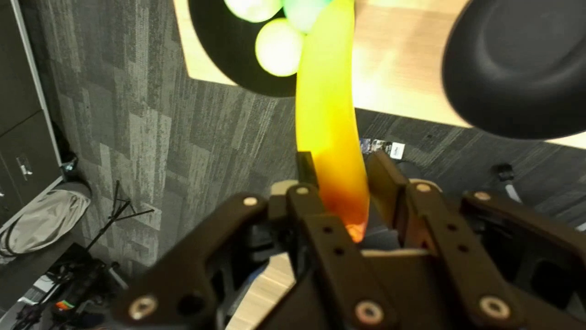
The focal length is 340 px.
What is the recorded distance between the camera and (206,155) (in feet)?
6.40

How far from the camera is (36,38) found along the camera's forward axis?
1709 mm

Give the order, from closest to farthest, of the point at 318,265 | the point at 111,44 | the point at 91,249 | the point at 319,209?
1. the point at 318,265
2. the point at 319,209
3. the point at 111,44
4. the point at 91,249

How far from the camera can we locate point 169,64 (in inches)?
62.28

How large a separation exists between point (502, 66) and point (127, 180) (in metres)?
2.49

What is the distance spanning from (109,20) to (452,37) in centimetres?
164.9

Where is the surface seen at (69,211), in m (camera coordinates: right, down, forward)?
(-1.711, 0.345, 2.565)

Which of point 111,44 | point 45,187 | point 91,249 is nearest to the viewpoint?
point 111,44

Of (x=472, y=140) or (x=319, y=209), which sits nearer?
(x=319, y=209)

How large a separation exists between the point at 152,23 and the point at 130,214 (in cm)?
173.5

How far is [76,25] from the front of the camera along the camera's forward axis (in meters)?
1.58

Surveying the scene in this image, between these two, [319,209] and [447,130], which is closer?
[319,209]

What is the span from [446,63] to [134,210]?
2759mm

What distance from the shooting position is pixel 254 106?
1.61 metres

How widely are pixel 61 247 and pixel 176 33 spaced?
2.51m

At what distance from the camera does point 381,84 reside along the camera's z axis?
40.3 cm

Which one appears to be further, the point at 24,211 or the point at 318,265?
the point at 24,211

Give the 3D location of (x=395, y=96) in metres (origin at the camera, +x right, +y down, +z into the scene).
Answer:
(0.124, -0.085, 0.408)

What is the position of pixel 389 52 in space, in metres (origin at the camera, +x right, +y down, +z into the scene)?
(0.107, -0.128, 0.376)

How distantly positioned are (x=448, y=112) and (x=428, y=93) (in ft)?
0.12

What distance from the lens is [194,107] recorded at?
1725mm

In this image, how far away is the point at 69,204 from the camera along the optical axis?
99.29 inches

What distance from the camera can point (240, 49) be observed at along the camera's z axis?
0.39 metres
